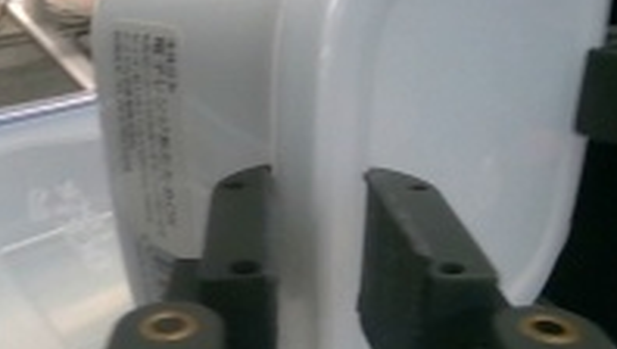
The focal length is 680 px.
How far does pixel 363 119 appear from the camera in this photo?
120 millimetres

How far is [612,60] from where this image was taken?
177mm

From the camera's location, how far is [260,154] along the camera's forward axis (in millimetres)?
134

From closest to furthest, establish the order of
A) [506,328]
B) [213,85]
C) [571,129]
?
[506,328]
[213,85]
[571,129]

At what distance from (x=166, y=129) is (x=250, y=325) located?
8.7cm

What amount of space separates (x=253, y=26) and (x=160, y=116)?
0.143ft

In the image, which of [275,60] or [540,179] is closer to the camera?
[275,60]

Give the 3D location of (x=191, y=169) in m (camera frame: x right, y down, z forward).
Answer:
(-0.027, -0.001, 0.157)

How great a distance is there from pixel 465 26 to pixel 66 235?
121 mm

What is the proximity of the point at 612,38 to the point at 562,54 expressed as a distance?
24 millimetres

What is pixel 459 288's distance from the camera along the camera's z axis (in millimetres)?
82

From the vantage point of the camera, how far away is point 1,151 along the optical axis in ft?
0.691

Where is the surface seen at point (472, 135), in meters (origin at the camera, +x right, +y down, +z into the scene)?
(0.041, -0.009, 0.173)

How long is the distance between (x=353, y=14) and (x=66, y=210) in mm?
125

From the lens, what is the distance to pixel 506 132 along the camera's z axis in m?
0.180

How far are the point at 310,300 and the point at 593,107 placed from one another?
10.3cm

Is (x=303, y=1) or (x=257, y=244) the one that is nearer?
(x=257, y=244)

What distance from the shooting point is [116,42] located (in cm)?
16.2

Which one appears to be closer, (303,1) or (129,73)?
(303,1)

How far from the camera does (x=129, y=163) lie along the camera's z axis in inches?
6.83

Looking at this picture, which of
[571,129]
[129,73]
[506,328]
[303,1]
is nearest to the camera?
[506,328]

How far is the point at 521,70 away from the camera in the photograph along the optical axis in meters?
0.175

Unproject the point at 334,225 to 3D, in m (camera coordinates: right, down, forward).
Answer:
(0.004, 0.009, 0.118)
